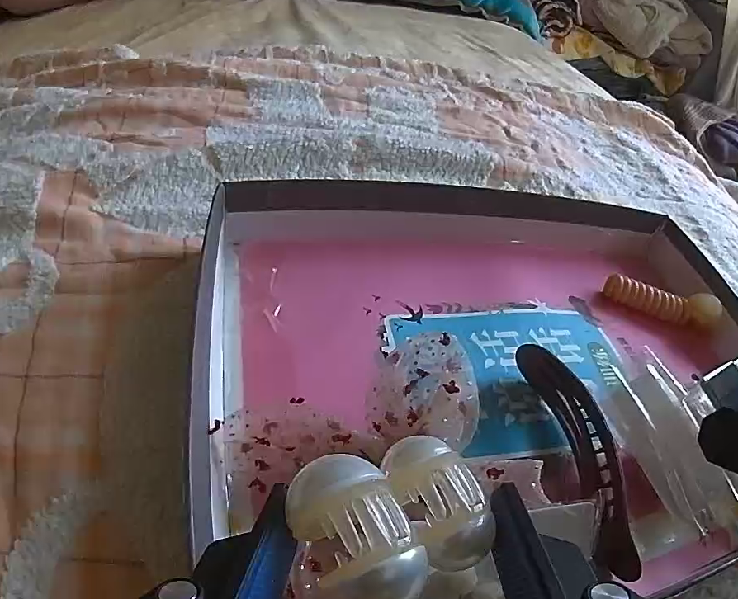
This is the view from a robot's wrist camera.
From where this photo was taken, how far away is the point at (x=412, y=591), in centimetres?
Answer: 8.9cm
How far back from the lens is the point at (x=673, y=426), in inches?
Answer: 7.4in
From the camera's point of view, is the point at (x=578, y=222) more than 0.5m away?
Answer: no
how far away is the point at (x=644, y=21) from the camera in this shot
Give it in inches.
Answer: 49.4in
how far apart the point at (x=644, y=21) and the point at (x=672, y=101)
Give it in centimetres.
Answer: 27.9cm
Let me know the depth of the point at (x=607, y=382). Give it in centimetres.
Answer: 23.1cm
